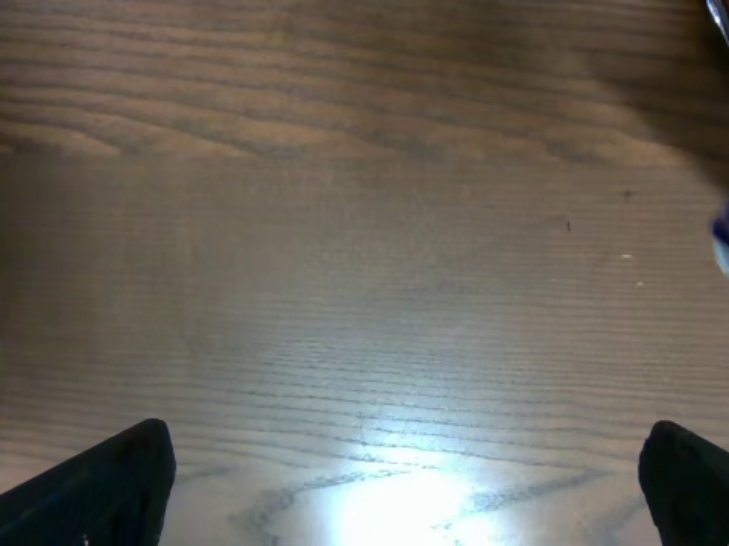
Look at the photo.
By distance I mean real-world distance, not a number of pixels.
Report the point-to-point distance between the spot at [167, 123] and the spot at [664, 357].
Answer: 12.3 inches.
camera to the spot at [514, 461] distance pls
Answer: 11.1 inches.
What's the distance between the spot at [514, 461] and the spot at [397, 143]?
Answer: 7.7 inches.
Give the depth of the spot at [34, 301] relative to the camera.
Answer: 11.8 inches.
How far apart, point to point, are the spot at [318, 32] and the spot at [132, 419]?
Answer: 9.7 inches.
